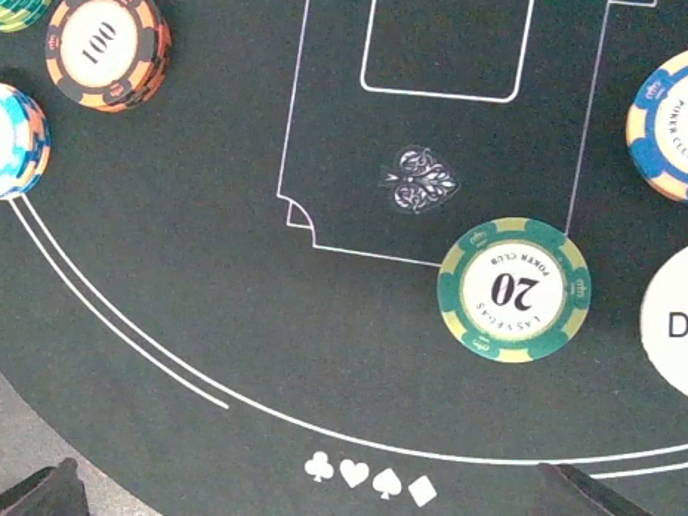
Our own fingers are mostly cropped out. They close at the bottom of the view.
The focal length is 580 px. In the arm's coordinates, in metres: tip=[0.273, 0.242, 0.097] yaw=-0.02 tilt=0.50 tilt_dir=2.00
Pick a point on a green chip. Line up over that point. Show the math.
Green chip: at (514, 281)
Spot straight below the gripper: (369, 399)
Offset right in the image ≈ 0.040 m
Offset up in the image ≈ 0.036 m
Image right, in the arm's axes = (cos(yaw), sin(yaw)) = (cos(-0.02), sin(-0.02)) = (1.000, -0.020)
Image up, in the arm's axes = (-sin(yaw), cos(yaw)) = (0.020, 1.000)
Move = offset right × image right + offset up × image up = 0.040 × (1.000, -0.020) + 0.036 × (0.020, 1.000) = (0.041, 0.035) m
Target = tip + move = (0.273, 0.242) + (0.041, 0.035) = (0.314, 0.277) m
Distance to move = √(0.041² + 0.035²) = 0.054 m
Lined up before the move (within 0.02 m)? 0.054 ≥ 0.02, so no
